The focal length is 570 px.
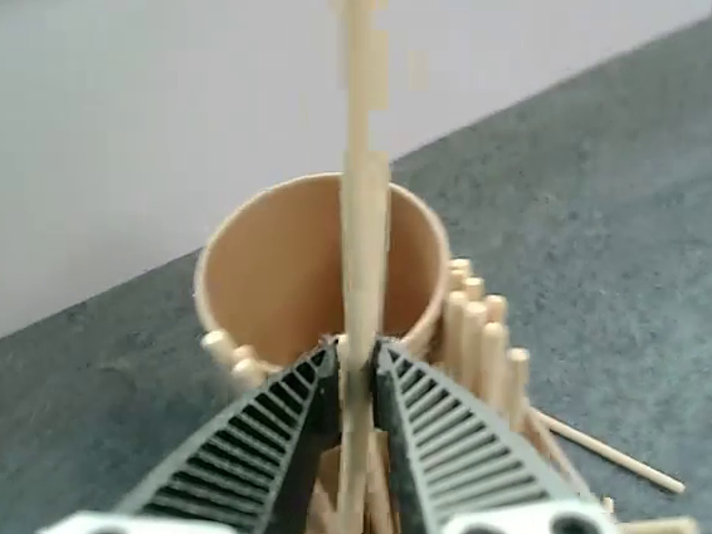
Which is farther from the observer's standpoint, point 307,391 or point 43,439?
point 43,439

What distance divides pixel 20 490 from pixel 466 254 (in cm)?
29.8

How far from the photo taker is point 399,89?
0.448m

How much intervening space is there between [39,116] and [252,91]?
0.427ft

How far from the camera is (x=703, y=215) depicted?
14.29 inches

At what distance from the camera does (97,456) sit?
1.066 feet

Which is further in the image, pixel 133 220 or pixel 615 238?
pixel 133 220

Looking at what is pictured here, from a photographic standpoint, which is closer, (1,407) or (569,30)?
(1,407)

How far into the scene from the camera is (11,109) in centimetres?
33.2

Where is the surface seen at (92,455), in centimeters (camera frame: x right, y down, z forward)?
(-14.9, 10.7, 32.6)

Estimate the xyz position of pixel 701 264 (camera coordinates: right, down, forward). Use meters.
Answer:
(0.208, -0.002, 0.339)

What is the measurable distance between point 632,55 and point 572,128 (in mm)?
111

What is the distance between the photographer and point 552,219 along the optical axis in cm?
38.2

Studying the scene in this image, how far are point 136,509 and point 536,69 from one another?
0.506 metres

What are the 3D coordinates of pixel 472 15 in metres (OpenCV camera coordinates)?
(0.089, -0.192, 0.436)

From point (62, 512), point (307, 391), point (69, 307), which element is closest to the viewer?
point (307, 391)

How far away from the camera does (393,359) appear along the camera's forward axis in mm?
123

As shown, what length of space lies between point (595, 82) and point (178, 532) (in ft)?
1.614

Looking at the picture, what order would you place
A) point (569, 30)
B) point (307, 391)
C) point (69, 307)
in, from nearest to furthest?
1. point (307, 391)
2. point (69, 307)
3. point (569, 30)

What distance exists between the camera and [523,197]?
0.400 meters

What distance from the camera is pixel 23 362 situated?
377mm

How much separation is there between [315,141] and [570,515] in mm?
395

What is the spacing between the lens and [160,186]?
0.406m
